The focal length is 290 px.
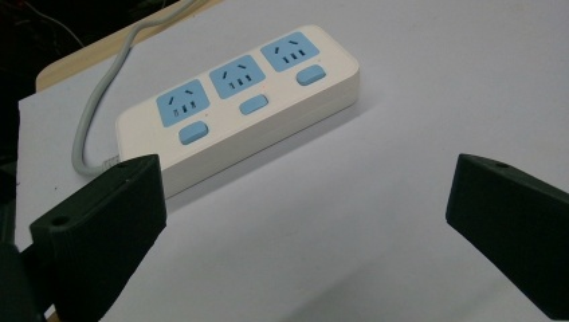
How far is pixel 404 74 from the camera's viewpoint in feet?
0.698

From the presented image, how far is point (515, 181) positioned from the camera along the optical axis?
70 mm

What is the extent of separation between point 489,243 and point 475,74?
16.4 centimetres

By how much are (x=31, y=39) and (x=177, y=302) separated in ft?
6.030

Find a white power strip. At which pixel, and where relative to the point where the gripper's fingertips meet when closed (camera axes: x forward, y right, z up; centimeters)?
(247, 110), offset (7.2, -3.3, 3.4)

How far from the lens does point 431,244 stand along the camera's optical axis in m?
0.146

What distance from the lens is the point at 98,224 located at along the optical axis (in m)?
0.064

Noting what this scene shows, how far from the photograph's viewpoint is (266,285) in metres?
0.152

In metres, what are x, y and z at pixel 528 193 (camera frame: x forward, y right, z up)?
(0.068, 0.057, -0.008)

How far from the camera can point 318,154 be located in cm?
18.9

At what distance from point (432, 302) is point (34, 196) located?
277 millimetres

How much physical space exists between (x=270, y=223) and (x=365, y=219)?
0.054m

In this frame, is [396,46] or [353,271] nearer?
[353,271]

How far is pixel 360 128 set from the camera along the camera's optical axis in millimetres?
195

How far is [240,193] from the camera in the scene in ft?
0.608

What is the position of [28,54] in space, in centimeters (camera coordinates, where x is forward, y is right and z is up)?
(139.6, -123.6, 51.7)

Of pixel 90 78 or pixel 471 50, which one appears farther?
pixel 90 78

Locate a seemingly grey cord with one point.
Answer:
[95,97]

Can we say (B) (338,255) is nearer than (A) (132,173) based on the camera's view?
No
